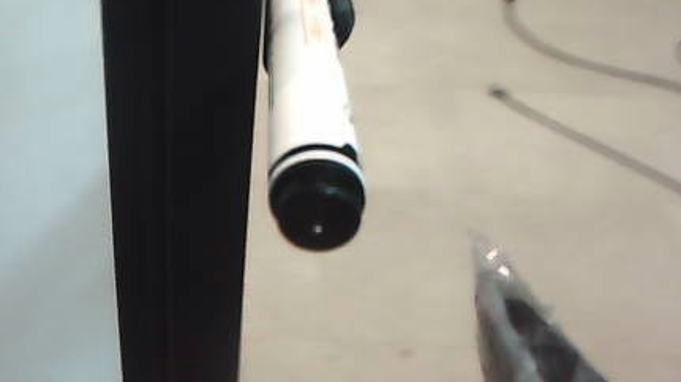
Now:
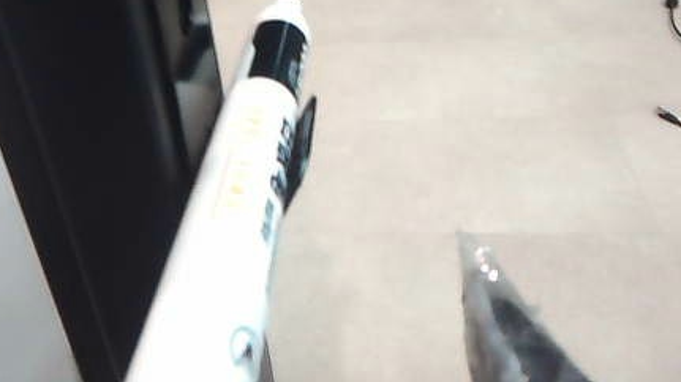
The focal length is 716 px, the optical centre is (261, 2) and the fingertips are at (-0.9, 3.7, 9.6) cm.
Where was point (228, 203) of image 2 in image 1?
[314, 38]
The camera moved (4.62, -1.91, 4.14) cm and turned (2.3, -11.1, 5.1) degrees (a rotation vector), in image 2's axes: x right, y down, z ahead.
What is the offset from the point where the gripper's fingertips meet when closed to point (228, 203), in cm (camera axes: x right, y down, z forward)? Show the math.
Same point in image 1: (314, 38)
Lens distortion: small
Corrected for the turn = (314, 38) rotated by (-2.3, 11.1, -5.1) degrees = (462, 57)
Parallax in x = 462 − 228 = 234 px
Pixels from centre = 462 − 261 = 201 px
Depth = (focal length × move right − pixels from centre × move ahead) / parallax = (716 × 4.62 − 201 × 4.14) / 234 = (3307.92 − 832.14) / 234 = 2475.78 / 234 = 10.6 cm
Right of the camera = (x − centre x) × depth / focal length = (228 − 261) × 10.6 / 716 = -0.5 cm
Down from the camera = (y − centre y) × depth / focal length = (203 − 2) × 10.6 / 716 = 3.0 cm
From the fingertips = (right, down, depth) − fingertips = (-0.5, 3.0, 10.6) − (-0.9, 3.7, 9.6) = (0.4, -0.7, 1.0) cm
Is that point where the fingertips would close? maybe
